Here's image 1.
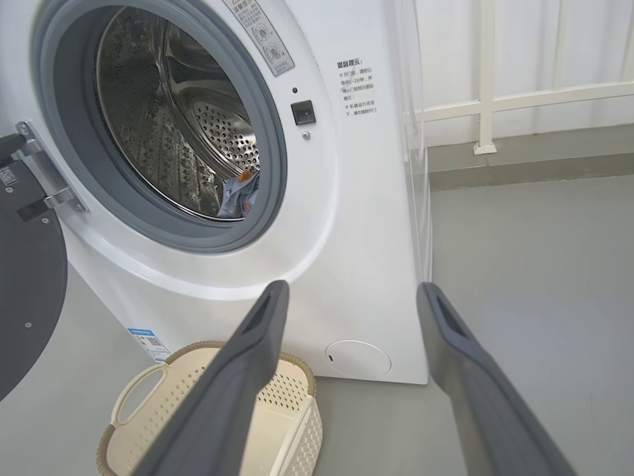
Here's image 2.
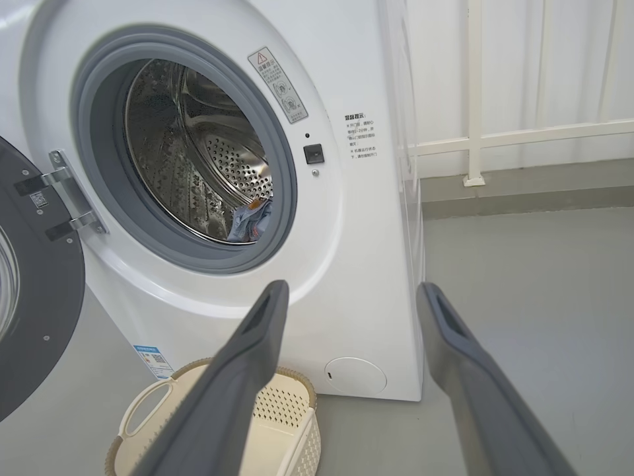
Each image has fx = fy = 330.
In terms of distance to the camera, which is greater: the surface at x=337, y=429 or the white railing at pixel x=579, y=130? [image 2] The white railing at pixel x=579, y=130.
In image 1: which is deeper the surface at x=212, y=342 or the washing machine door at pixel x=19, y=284 The surface at x=212, y=342.
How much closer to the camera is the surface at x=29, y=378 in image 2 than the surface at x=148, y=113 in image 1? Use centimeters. 17.0cm.
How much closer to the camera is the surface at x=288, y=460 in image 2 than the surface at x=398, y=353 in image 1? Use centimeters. 8.2cm.
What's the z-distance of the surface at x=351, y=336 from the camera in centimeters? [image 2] 47.7cm.
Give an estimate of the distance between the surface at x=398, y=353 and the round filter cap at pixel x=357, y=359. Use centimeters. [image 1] 6.7cm.
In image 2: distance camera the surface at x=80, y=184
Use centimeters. 49.2cm.
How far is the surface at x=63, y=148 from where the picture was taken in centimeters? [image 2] 47.0cm.
